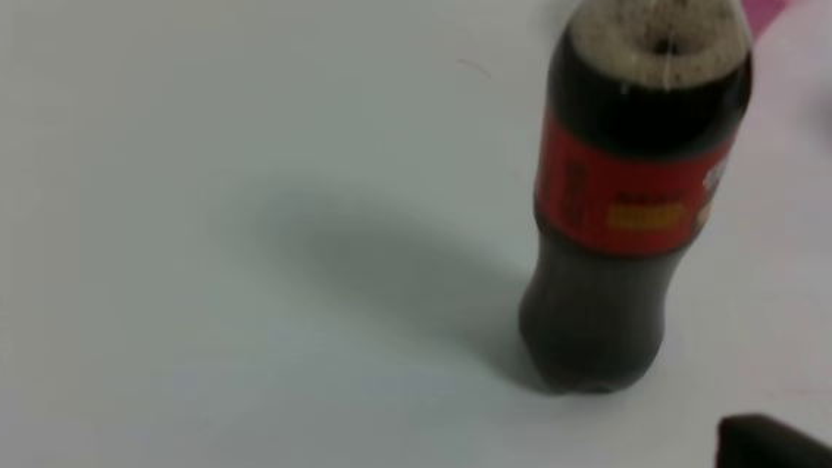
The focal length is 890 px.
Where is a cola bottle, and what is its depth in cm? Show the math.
Location: (641, 156)
Opposite edges: (542, 134), (726, 157)
Size in pixels = √((726 - 542)² + (157 - 134)²) = 185 px
True size ≈ 5.7 cm
Distance from the camera = focal length · true size / size in pixels = 890 · 5.7 / 185 = 27.4 cm
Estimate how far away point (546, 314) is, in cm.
37.1
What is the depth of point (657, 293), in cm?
34.3
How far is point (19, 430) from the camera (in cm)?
39.0
